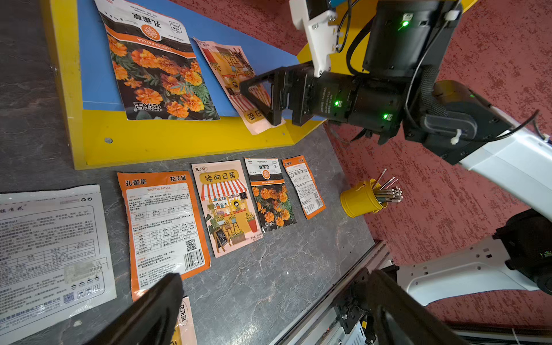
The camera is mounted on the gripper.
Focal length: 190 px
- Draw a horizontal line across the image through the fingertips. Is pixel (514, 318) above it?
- No.
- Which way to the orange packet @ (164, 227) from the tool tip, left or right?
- Relative to the end effector, the orange packet @ (164, 227) falls on the left.
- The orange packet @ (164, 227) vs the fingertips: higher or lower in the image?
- In the image, the orange packet @ (164, 227) appears higher than the fingertips.
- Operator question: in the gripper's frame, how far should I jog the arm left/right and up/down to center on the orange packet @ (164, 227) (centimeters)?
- To center the orange packet @ (164, 227) on the tool axis, the gripper moves 17.4 centimeters left and 12.7 centimeters down.
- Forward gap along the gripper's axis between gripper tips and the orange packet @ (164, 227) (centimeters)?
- Only counting the approach direction, the orange packet @ (164, 227) is forward of the fingertip plane by 17.5 centimeters.
